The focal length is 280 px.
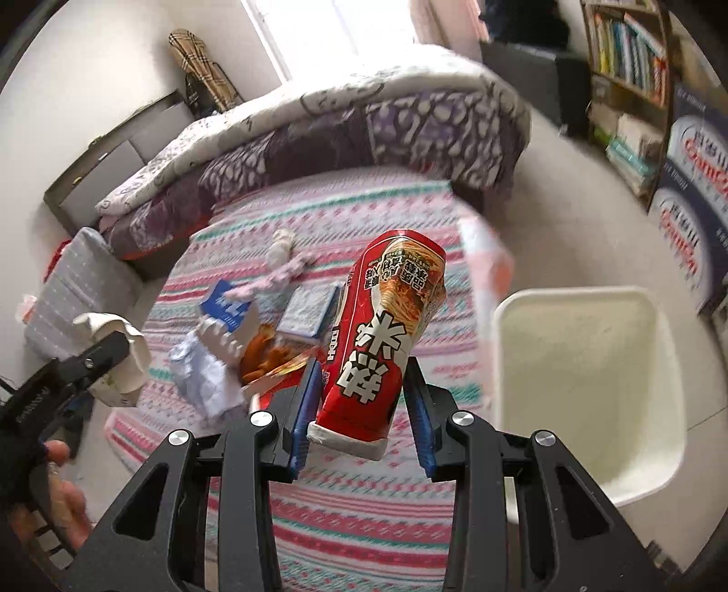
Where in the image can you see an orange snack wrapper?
(269, 355)

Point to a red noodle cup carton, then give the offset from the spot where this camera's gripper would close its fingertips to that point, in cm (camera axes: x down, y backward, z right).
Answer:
(382, 337), offset (-2.3, 3.5, 0.5)

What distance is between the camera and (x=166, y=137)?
1.530 metres

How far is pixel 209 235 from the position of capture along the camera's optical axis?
538mm

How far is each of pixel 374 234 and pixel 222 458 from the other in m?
0.349

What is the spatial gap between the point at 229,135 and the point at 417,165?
569 mm

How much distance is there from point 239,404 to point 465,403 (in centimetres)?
22.3

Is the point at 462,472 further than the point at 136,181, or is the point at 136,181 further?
the point at 136,181

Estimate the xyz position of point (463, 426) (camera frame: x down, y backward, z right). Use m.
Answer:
(0.037, -0.072, 0.029)

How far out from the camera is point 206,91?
1.673 m

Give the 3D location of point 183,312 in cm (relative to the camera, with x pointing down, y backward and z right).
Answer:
(2.6, -43.1, -32.7)

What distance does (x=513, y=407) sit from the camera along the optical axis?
215 millimetres

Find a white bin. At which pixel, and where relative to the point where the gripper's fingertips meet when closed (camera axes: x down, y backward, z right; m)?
(587, 392), offset (0.059, -0.076, 0.225)

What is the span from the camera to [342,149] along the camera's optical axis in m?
0.540

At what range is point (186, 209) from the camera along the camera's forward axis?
0.730 m

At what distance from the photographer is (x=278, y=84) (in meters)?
2.020

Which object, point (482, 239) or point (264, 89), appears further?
point (264, 89)

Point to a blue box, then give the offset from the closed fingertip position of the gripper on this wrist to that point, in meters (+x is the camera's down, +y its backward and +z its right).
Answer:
[225,305], offset (-0.026, -0.218, -0.188)

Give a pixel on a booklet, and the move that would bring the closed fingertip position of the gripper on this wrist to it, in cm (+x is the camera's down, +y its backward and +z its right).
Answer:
(310,310), offset (-2.4, -14.6, -5.5)

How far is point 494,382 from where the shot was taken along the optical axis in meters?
0.220

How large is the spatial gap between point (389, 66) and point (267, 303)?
70.7 cm

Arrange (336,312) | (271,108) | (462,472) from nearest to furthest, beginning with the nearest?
(462,472), (336,312), (271,108)
